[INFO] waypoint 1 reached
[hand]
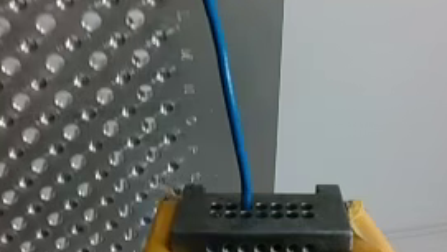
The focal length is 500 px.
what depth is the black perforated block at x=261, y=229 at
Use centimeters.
11.5

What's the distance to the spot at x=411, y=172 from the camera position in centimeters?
121.3

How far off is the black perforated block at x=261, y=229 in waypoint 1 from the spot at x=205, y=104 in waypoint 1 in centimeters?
16.1

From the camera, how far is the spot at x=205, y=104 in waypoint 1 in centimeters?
27.0

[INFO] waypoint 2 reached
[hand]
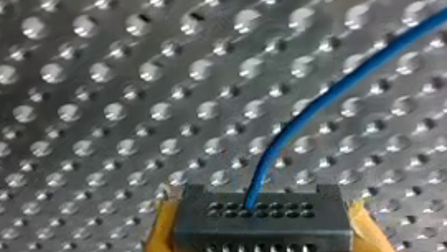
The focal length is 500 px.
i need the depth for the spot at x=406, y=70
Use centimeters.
18.6

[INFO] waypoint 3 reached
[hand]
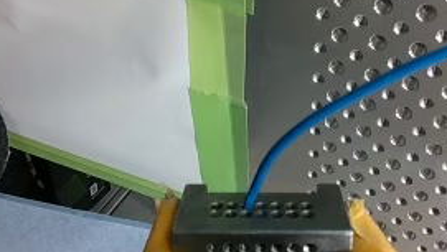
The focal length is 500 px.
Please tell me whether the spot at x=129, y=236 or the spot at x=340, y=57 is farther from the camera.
spot at x=129, y=236

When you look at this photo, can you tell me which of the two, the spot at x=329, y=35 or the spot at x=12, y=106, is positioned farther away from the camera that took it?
spot at x=12, y=106

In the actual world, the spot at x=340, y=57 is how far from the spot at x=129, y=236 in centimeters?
27.4

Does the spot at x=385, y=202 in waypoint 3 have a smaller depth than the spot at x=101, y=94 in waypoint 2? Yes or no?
No

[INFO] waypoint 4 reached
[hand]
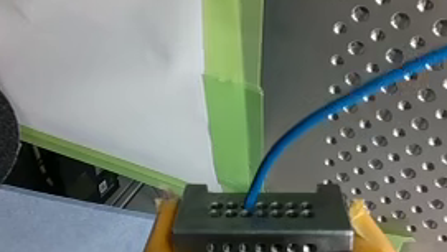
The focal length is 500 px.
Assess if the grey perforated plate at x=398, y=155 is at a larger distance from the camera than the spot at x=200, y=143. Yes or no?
No

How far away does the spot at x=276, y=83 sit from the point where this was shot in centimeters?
30.8

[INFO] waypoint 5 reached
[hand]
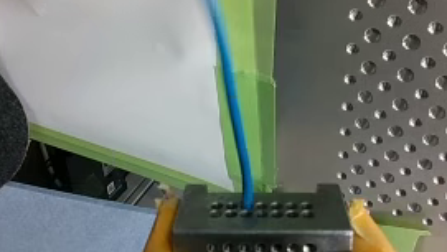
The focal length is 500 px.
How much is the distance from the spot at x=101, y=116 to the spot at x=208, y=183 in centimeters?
11.2

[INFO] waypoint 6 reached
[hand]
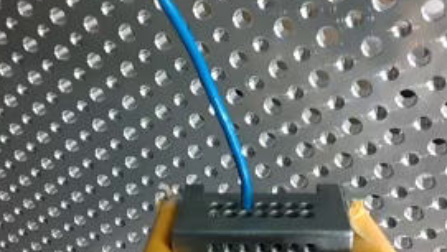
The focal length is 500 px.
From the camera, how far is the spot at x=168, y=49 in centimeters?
25.3

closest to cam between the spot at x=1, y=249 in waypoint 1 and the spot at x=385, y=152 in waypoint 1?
spot at x=1, y=249 in waypoint 1

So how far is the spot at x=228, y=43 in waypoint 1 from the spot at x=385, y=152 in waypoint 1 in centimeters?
100.3

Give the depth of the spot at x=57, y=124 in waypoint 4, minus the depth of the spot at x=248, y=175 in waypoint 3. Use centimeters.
11.4

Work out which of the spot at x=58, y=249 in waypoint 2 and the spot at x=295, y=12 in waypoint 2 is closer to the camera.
spot at x=295, y=12 in waypoint 2

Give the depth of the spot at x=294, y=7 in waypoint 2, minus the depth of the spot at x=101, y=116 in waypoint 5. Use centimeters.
-26.7

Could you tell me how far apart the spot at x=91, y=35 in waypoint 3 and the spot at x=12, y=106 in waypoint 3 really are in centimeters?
17.4

